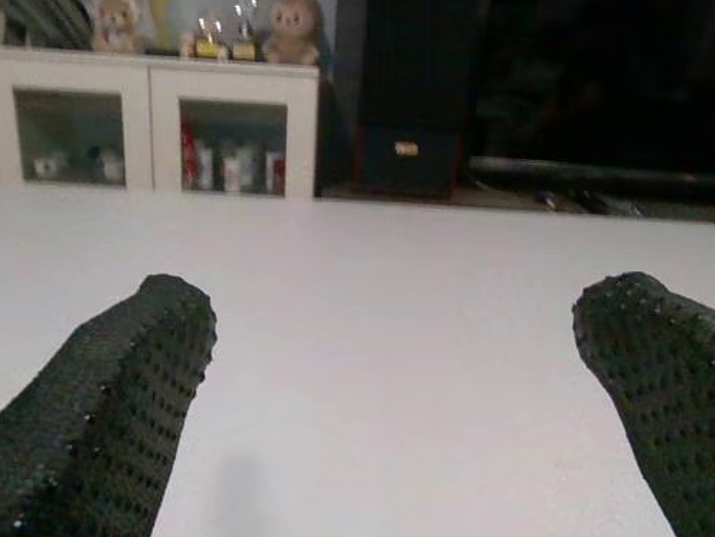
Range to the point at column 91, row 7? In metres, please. 1.396 m
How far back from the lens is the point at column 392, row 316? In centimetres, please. 45.2 cm
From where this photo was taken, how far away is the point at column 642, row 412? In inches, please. 3.6 in
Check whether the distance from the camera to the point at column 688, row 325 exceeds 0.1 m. no
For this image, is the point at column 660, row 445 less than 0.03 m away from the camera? no
